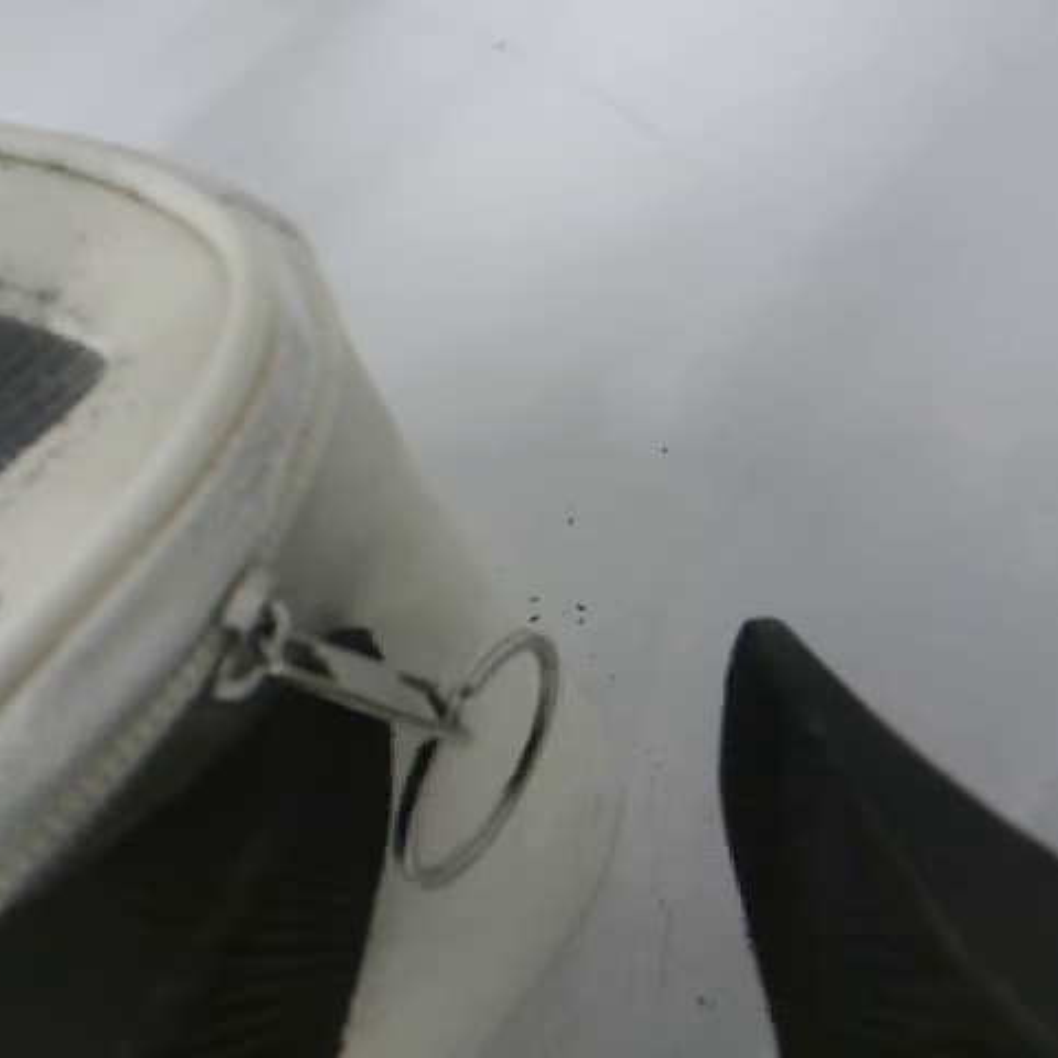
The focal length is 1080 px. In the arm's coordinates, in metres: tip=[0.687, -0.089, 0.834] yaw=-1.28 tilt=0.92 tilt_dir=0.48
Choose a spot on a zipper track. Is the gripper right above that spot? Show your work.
Zipper track: pixel (109, 757)
Where the gripper would land: (670, 845)
Error right in the image ≈ -0.025 m
Error up in the image ≈ -0.012 m (measured in the arm's xy plane; from this camera angle, the point appears above the landing spot)
Image right, in the arm's axes = (cos(yaw), sin(yaw)) = (cos(-1.28), sin(-1.28)) = (0.287, -0.958)
Image up, in the arm's axes = (-sin(yaw), cos(yaw)) = (0.958, 0.287)
Move = error right * image right + error up * image up = -0.025 * (0.287, -0.958) + (-0.012) * (0.958, 0.287) = (-0.019, 0.021) m
Target = tip + move = (0.687, -0.089) + (-0.019, 0.021) = (0.668, -0.068) m
Distance to move = sqrt((-0.019)^2 + 0.021^2) = 0.028 m
Lined up (within 0.02 m)? 0.028 >= 0.02, so no
